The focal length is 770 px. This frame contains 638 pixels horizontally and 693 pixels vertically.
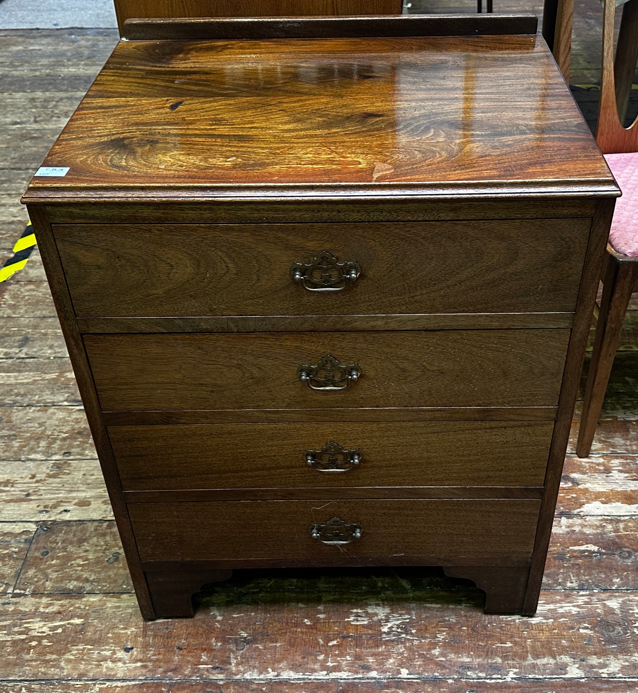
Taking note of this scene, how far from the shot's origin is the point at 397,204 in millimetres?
900

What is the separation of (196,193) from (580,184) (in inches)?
17.7

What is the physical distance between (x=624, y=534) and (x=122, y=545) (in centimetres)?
95

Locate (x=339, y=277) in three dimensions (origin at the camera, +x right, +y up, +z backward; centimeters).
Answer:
(3, 9, -96)

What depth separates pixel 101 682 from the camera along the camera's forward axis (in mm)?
1269

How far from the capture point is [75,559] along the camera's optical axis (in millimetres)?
1469

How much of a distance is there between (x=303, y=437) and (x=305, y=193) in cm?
39

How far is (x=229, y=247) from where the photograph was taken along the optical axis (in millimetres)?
946

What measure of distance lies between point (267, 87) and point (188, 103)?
0.41 ft

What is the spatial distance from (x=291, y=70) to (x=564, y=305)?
1.81 feet

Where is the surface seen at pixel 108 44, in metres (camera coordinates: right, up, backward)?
(-1.02, 1.46, -3.71)

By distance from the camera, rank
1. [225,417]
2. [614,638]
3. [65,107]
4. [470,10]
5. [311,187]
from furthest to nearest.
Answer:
[470,10]
[65,107]
[614,638]
[225,417]
[311,187]

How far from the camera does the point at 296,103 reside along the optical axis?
1.09m

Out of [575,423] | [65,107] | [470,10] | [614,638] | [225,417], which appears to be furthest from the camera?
[470,10]

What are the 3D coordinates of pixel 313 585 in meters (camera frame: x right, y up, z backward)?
(-0.01, -0.44, -1.42)

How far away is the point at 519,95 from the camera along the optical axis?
3.55 feet

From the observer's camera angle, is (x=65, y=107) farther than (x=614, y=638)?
Yes

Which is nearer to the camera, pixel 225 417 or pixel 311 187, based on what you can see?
pixel 311 187

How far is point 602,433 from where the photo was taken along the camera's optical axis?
169 cm

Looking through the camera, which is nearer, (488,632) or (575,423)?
(488,632)

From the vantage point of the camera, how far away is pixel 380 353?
3.41ft

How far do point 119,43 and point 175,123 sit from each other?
0.31 m

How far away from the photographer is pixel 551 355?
103 centimetres
